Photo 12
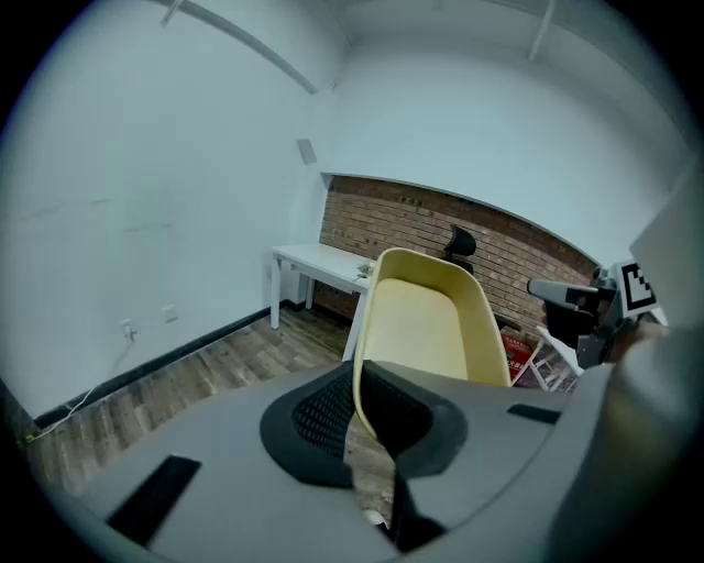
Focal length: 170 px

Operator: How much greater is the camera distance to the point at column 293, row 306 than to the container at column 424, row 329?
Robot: 1.565 m
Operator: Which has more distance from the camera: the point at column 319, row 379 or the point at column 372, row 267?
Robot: The point at column 372, row 267
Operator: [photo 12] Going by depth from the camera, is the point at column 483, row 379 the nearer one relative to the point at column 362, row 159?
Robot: Yes
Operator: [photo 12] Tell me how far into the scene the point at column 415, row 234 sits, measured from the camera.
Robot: 1.252 m
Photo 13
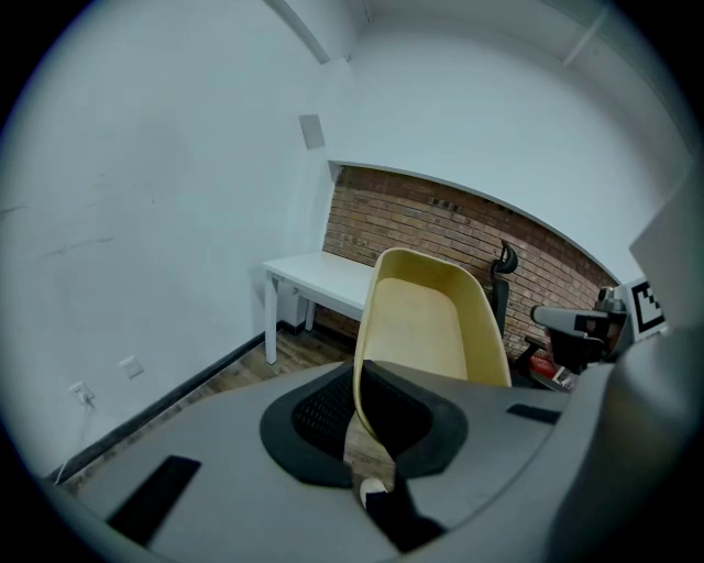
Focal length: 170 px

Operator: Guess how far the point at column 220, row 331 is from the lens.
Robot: 0.811 m
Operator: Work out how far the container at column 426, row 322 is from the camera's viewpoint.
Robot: 0.160 m
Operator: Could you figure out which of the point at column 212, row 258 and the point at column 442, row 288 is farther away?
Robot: The point at column 212, row 258
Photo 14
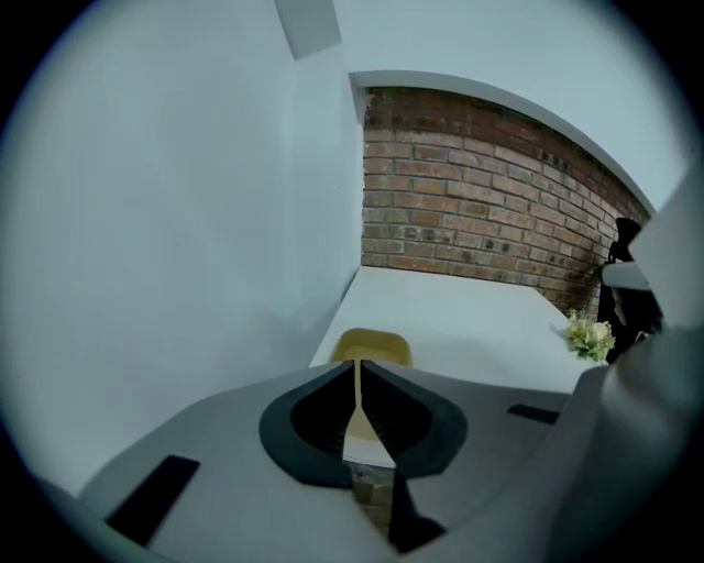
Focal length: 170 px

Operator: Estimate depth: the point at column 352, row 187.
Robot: 0.475 m
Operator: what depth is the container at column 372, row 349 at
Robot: 0.290 m
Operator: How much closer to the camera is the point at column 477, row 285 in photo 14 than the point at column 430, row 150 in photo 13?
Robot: 0.226 m
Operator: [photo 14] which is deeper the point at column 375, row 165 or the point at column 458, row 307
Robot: The point at column 375, row 165
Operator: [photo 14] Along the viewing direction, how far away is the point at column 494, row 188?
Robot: 0.445 m
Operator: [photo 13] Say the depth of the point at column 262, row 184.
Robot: 0.761 m
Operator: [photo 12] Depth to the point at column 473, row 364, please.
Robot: 0.133 m
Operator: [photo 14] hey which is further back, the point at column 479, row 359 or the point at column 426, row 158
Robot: The point at column 426, row 158
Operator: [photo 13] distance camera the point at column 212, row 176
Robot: 0.508 m
